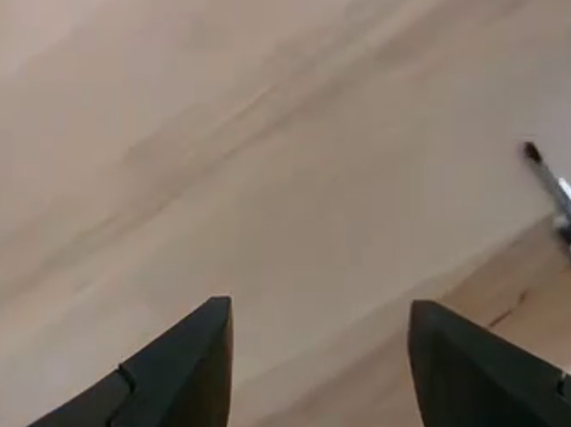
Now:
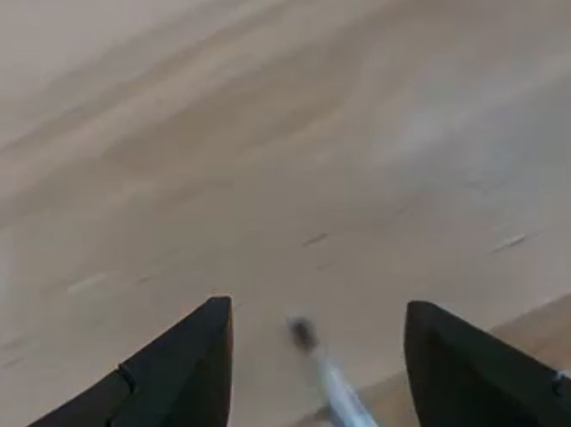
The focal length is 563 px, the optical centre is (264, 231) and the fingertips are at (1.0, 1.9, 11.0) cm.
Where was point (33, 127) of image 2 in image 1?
[334, 40]
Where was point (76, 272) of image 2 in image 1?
[373, 129]
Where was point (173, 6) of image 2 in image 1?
out of view
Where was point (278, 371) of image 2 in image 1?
[515, 181]
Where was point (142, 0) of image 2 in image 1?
out of view
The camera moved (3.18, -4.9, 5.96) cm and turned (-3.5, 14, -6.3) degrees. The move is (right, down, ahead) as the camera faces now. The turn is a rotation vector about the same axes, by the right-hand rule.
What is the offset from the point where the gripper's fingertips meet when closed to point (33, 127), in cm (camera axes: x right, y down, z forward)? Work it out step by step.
Same point in image 1: (334, 40)
Lens distortion: small
With the camera's turn undone = (334, 40) rotated by (3.5, -14, 6.3) degrees = (219, 3)
Parallax in x = 219 - 33 = 186 px
Pixels from centre = 219 - 264 = -45 px
Depth = (focal length · move right - pixels from centre · move ahead) / parallax = (563 · 3.18 - (-45) · 5.96) / 186 = (1790.34 - (-268.2)) / 186 = 2058.54 / 186 = 11.1 cm
Right of the camera = (x - centre x) · depth / focal length = (33 - 264) · 11.1 / 563 = -4.6 cm
Down from the camera = (y - centre y) · depth / focal length = (127 - 231) · 11.1 / 563 = -2.1 cm
Offset = (right, down, depth) - fingertips = (-4.6, -2.1, 11.1) - (1.0, 1.9, 11.0) = (-5.6, -4.0, 0.1) cm
Between the fingers? no
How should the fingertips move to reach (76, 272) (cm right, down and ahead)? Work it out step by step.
Same point in image 1: (373, 129)
Lens distortion: small
With the camera's turn undone = (373, 129) rotated by (3.5, -14, 6.3) degrees = (247, 100)
Parallax in y = 100 - 272 = -172 px
Pixels from centre = 100 - 231 = -131 px
Depth = (focal length · move down - pixels from centre · move ahead) / parallax = (563 · (-4.9) - (-131) · 5.96) / (-172) = (-2758.7 - (-780.76)) / (-172) = -1977.94 / (-172) = 11.5 cm
Right of the camera = (x - centre x) · depth / focal length = (76 - 264) · 11.5 / 563 = -3.8 cm
Down from the camera = (y - centre y) · depth / focal length = (272 - 231) · 11.5 / 563 = 0.8 cm
Offset = (right, down, depth) - fingertips = (-3.8, 0.8, 11.5) - (1.0, 1.9, 11.0) = (-4.8, -1.1, 0.5) cm
Between the fingers? maybe
